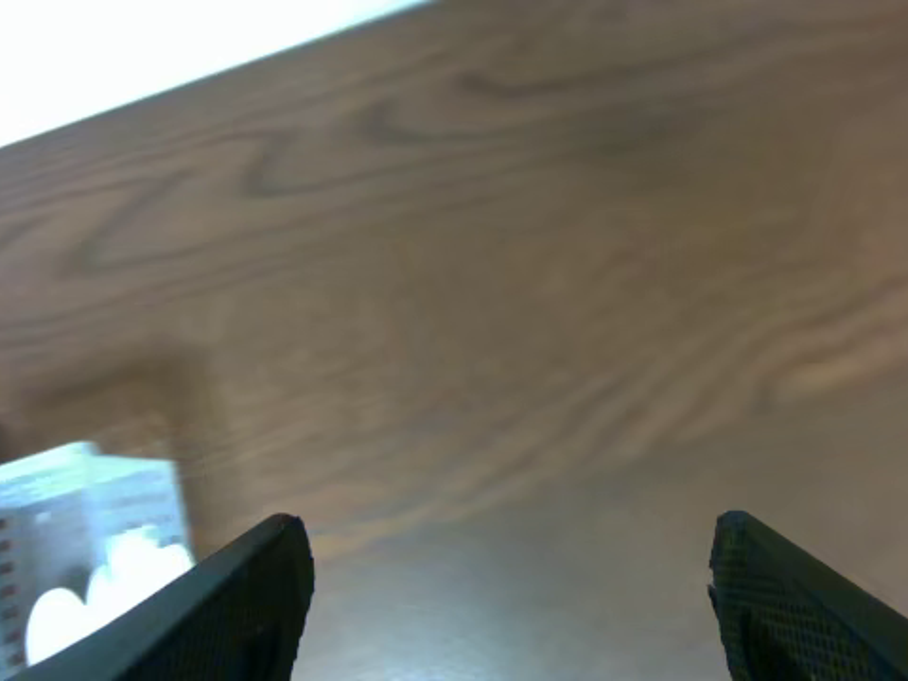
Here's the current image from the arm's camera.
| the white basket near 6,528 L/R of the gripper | Left. |
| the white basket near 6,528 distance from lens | 38 centimeters. |
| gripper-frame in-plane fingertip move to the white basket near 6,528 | Left by 31 centimeters; down by 20 centimeters. |
